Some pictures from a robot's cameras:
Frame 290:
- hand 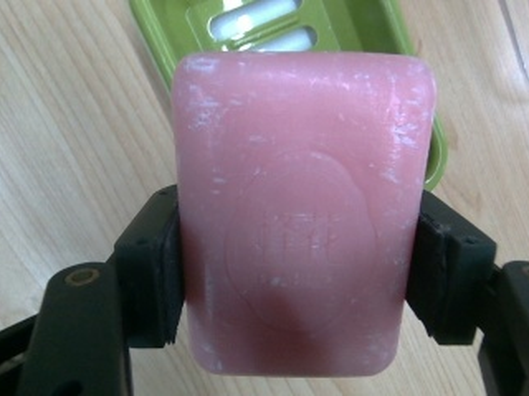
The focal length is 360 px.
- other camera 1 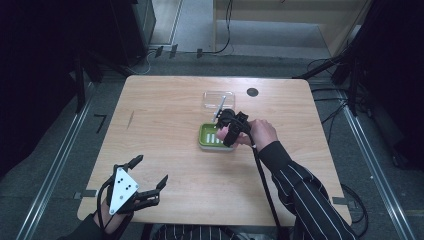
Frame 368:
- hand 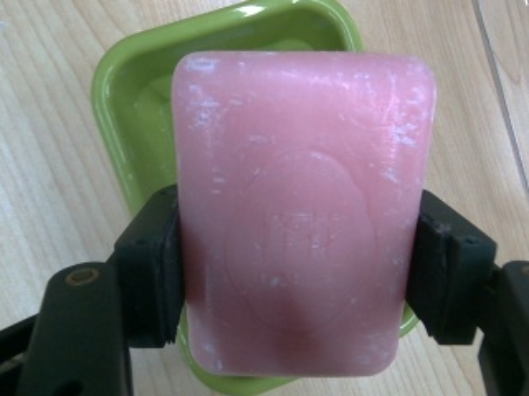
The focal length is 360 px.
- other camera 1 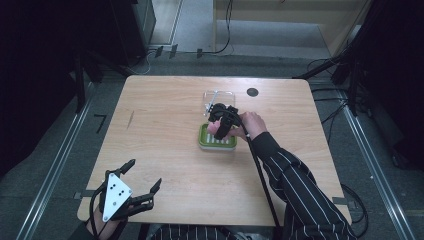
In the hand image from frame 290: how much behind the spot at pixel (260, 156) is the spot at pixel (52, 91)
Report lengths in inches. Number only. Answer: 3.8
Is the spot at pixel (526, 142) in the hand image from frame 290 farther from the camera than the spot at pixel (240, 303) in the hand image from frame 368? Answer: Yes.
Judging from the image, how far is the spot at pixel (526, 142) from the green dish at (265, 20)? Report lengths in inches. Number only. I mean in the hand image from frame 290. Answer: 5.9
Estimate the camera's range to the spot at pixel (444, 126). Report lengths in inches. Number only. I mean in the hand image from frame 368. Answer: 6.4
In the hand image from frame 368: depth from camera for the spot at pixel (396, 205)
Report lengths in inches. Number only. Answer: 2.4
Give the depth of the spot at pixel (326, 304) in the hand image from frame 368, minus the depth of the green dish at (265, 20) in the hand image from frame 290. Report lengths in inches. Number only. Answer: -3.2
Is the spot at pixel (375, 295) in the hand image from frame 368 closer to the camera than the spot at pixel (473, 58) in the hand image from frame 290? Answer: Yes.
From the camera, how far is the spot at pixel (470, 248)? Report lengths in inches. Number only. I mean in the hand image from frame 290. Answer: 2.6
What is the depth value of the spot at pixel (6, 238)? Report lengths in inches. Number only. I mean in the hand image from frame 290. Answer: 6.3
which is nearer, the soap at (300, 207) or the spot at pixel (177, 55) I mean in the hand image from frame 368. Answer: soap at (300, 207)
